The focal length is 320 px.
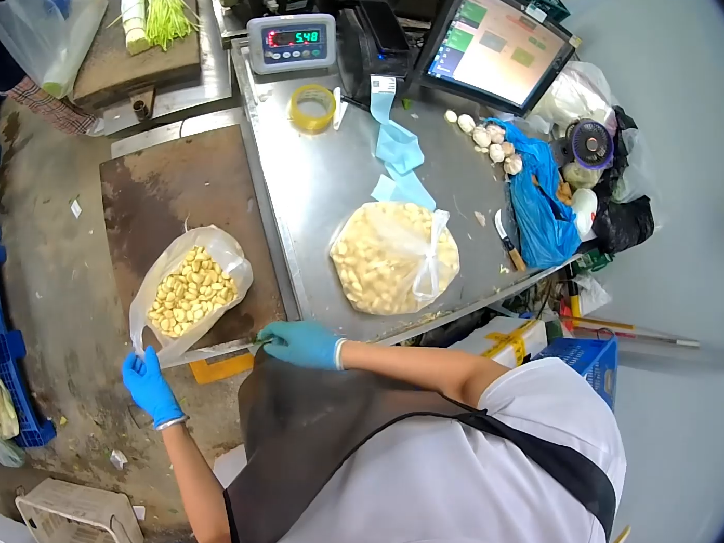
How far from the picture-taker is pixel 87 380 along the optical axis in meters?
1.043

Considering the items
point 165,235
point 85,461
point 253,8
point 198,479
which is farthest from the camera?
point 85,461

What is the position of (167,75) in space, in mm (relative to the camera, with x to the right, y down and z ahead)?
(-613, -668, 770)

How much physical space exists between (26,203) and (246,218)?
1442 mm

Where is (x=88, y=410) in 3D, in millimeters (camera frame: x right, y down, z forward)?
(-1320, 713, 1036)

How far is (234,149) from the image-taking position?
31.87 inches

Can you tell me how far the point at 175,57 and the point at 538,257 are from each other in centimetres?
125.3

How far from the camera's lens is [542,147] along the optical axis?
0.825 m

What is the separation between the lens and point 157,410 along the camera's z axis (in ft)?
1.229

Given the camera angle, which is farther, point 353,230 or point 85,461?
point 85,461

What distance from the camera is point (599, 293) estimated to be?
5.766 ft

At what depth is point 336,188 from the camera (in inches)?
27.04

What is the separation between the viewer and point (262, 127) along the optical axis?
2.018 feet

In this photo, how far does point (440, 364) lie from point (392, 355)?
0.241 feet

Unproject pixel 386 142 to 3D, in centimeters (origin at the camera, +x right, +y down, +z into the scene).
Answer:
(6.2, -28.7, 67.9)

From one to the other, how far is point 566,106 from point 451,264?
0.877 meters

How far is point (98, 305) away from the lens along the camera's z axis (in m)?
1.106

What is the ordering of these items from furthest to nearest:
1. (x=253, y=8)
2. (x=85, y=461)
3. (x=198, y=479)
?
1. (x=85, y=461)
2. (x=253, y=8)
3. (x=198, y=479)

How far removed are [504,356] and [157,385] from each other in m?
1.028

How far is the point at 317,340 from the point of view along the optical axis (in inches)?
18.73

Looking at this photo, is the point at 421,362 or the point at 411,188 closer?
the point at 421,362

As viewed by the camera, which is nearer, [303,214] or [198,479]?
[198,479]

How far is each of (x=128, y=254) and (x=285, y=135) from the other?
1.784ft
